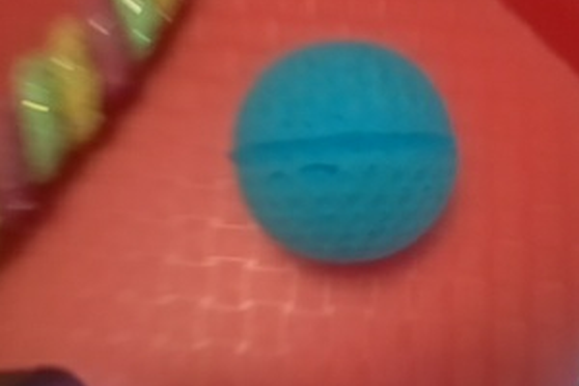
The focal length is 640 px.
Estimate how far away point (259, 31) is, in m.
0.147
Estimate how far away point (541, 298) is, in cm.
13.3
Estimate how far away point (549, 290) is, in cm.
13.4
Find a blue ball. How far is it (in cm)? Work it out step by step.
Pixel: (344, 151)
Edge pixels: (232, 152), (456, 152)
Apparent size = 456 - 232 = 224 px
Physical size ≈ 3.8 cm
Depth = focal length · physical size / apparent size = 640 · 3.8 / 224 = 10.9 cm
